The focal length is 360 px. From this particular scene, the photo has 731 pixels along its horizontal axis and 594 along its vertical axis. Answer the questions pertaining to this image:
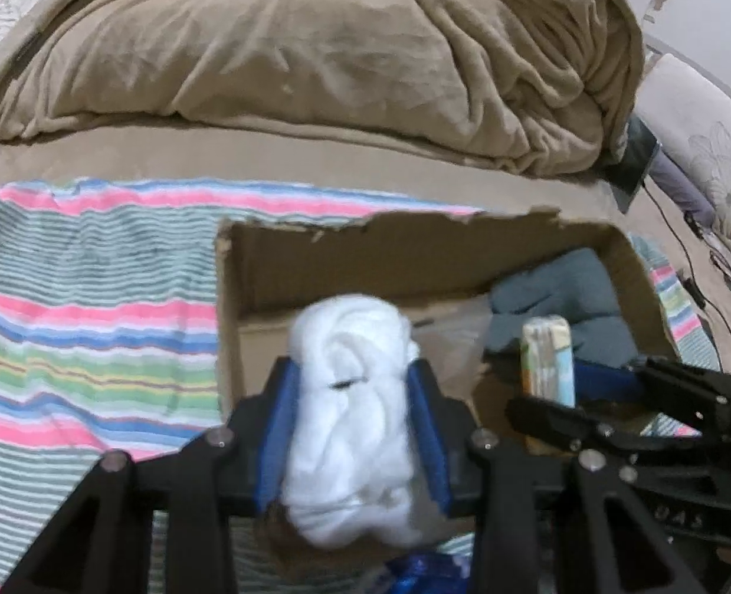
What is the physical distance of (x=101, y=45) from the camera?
0.225 meters

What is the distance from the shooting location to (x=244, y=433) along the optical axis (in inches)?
3.13

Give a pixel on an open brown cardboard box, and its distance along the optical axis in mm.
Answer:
(258, 277), 164 mm

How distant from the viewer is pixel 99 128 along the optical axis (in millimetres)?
286

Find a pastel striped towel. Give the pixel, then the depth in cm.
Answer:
(46, 324), 15.6 cm

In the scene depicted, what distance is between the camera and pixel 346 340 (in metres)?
0.112

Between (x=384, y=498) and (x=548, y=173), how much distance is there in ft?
1.846

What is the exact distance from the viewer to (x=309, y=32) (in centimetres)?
29.3

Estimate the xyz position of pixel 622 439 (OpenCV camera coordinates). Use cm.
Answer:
(9.4, 5.3, 10.0)

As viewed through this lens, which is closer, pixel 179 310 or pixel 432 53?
pixel 179 310

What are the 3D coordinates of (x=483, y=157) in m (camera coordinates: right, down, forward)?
(0.165, -0.190, 0.455)

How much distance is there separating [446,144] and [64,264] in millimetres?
423

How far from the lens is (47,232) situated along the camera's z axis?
173 mm

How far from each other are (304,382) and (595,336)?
179 mm

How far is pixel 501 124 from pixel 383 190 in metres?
0.198

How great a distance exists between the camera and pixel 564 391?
14.1 centimetres

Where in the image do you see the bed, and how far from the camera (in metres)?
(294, 159), 0.337 metres

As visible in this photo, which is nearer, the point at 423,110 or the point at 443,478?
the point at 443,478

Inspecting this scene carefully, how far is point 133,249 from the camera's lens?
18.8cm

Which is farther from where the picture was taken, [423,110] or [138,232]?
[423,110]
